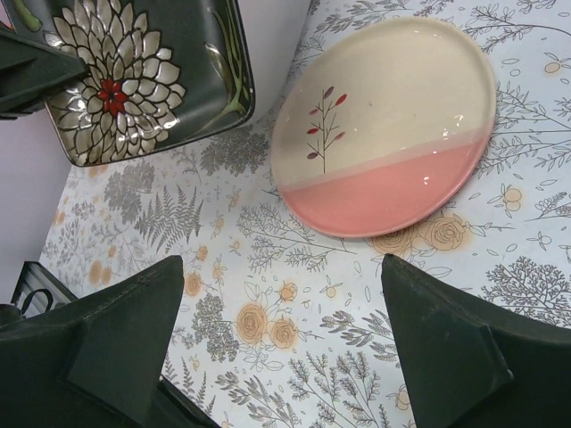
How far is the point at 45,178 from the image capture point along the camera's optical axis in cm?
74.5

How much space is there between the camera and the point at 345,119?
13.21 inches

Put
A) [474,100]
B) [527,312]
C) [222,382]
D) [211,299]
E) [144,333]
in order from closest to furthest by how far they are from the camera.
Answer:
[144,333], [527,312], [474,100], [222,382], [211,299]

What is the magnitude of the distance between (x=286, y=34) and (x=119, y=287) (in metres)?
0.354

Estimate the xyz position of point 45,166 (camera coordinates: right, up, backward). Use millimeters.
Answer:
(-514, 110, -740)

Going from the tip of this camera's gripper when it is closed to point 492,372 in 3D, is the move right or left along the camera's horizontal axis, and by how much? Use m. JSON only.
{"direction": "right", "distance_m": 0.042}

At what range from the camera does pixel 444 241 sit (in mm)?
265

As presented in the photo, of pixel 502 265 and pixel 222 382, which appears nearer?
pixel 502 265

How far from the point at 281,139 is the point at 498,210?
0.216 metres

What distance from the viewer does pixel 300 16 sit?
0.394m

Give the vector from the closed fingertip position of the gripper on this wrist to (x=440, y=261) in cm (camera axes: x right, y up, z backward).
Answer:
(11.8, -1.4, -11.4)

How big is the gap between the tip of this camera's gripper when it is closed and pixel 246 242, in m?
0.242

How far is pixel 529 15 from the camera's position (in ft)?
0.872

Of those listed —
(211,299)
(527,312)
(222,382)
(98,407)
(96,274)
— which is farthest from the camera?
(96,274)

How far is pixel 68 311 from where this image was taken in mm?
86

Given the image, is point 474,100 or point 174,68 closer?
point 174,68

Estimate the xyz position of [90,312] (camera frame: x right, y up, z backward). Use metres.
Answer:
(-0.047, -0.023, -0.084)

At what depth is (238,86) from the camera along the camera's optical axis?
0.215m

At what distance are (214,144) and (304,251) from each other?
21.3 centimetres

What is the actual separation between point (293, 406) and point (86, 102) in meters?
0.310

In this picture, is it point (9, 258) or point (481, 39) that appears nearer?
point (481, 39)

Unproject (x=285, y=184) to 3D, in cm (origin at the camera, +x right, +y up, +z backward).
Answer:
(-0.1, 3.5, -35.9)

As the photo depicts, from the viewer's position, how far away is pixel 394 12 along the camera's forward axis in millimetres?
341

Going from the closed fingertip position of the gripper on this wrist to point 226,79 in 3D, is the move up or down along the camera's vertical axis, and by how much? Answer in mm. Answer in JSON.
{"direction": "up", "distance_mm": 106}

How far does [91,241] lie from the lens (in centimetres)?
61.3

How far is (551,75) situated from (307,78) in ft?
0.709

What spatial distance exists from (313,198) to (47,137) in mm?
680
